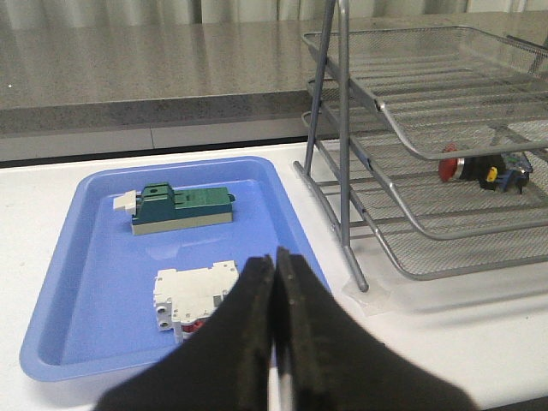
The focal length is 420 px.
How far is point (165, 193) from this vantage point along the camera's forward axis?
1.664 ft

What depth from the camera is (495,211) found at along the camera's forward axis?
50.6 cm

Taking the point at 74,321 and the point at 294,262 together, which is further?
the point at 74,321

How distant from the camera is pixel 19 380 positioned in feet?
1.149

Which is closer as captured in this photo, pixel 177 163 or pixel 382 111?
pixel 382 111

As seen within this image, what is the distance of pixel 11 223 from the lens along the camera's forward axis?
54.0cm

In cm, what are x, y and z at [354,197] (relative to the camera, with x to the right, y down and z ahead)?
(8.4, 1.2, 44.5)

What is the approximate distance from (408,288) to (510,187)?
0.668ft

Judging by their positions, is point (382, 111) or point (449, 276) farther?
point (449, 276)

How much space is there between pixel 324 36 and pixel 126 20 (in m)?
0.833

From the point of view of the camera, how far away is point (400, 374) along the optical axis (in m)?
0.061

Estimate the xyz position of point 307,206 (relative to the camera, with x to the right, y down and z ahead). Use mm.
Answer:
(45, 28, 571)

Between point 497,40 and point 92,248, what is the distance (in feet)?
1.901

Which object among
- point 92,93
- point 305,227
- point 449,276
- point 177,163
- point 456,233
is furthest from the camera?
point 92,93

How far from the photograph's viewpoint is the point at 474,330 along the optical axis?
38.6 centimetres

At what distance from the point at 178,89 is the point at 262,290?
0.647 m

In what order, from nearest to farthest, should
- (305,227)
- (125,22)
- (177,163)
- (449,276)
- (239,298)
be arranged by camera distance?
(239,298), (449,276), (305,227), (177,163), (125,22)

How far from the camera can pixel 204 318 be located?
35.6 cm

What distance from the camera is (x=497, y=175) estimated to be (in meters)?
0.514

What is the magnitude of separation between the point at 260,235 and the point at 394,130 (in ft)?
0.734

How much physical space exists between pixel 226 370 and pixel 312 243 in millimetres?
447

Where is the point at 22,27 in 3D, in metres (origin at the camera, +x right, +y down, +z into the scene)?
(-0.647, -0.407, 1.086)

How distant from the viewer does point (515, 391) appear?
330 mm
